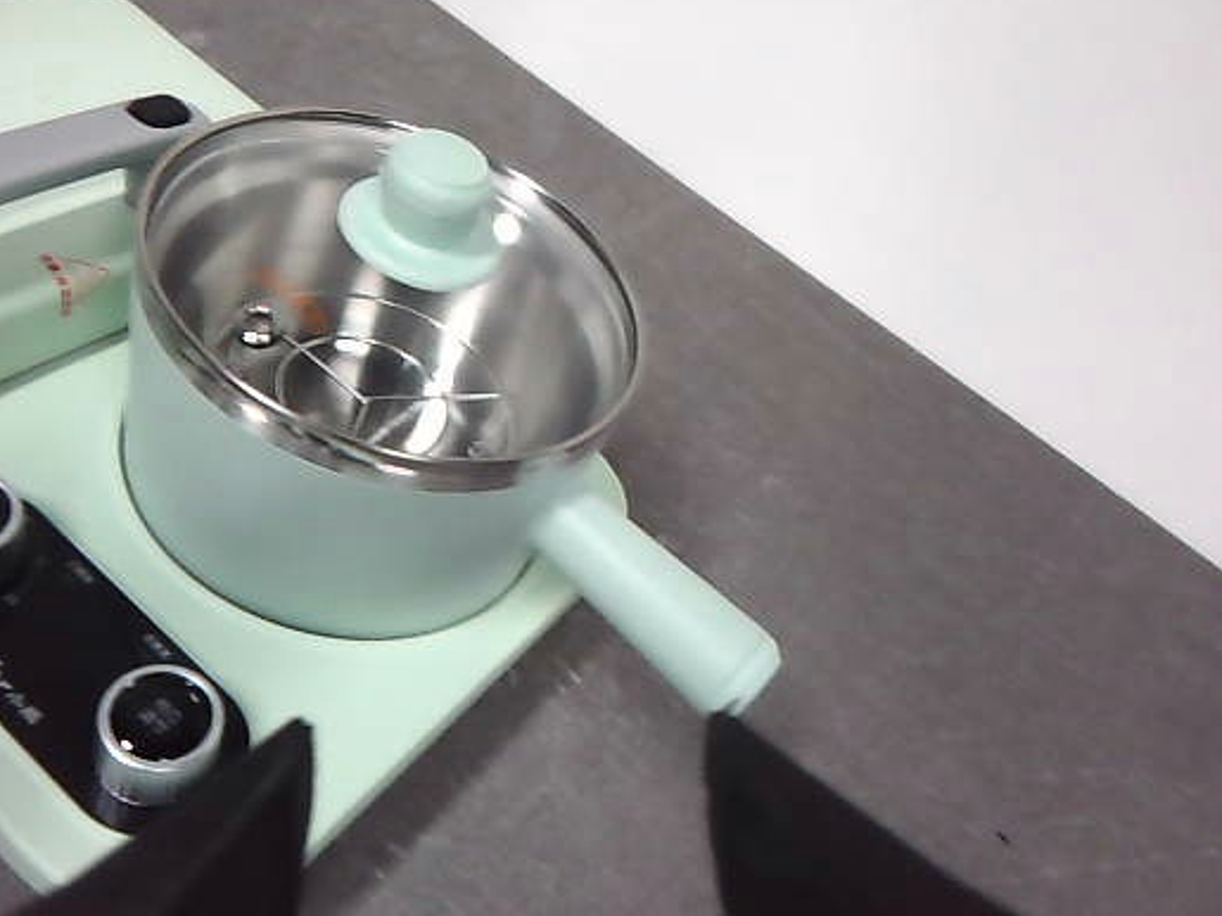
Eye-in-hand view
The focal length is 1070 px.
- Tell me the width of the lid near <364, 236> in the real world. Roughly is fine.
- 15 centimetres
